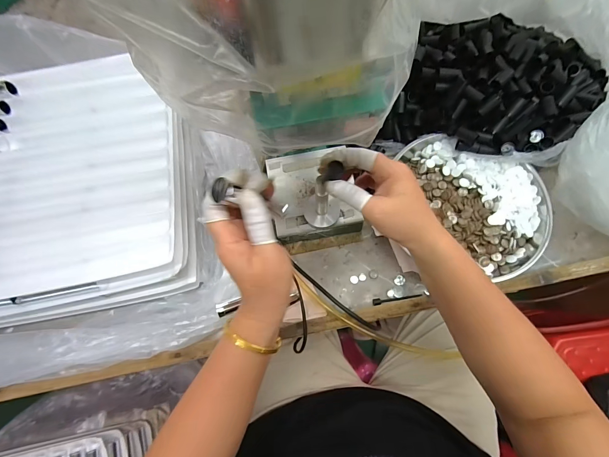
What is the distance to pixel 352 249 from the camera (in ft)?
1.427

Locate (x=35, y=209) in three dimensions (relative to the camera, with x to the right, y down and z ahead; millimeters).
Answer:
(-324, -22, 361)

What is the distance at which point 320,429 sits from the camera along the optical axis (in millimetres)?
320

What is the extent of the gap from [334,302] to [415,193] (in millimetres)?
183

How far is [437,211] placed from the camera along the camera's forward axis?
1.310 feet

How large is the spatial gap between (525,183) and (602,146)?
0.287 feet

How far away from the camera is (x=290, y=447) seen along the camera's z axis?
0.979 feet

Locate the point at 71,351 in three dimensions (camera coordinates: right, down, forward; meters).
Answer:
(-0.273, 0.145, 0.346)

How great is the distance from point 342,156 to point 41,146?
1.338 ft

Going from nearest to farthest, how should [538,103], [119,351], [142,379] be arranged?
[119,351], [538,103], [142,379]

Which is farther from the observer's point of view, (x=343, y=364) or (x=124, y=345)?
(x=343, y=364)

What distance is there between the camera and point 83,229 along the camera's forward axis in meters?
0.359

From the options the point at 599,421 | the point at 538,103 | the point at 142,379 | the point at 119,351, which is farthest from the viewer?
the point at 142,379

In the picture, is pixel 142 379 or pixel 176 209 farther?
pixel 142 379

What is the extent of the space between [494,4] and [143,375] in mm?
875

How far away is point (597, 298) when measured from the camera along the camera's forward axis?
0.741m

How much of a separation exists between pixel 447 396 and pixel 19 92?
2.457 feet

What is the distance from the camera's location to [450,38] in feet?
1.540

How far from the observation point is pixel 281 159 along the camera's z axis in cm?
43.7

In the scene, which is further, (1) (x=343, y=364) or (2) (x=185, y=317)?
(1) (x=343, y=364)

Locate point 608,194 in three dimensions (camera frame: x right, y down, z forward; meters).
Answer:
(0.385, -0.042, 0.355)

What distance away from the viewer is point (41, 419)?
1.928ft

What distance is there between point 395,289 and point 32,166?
507mm
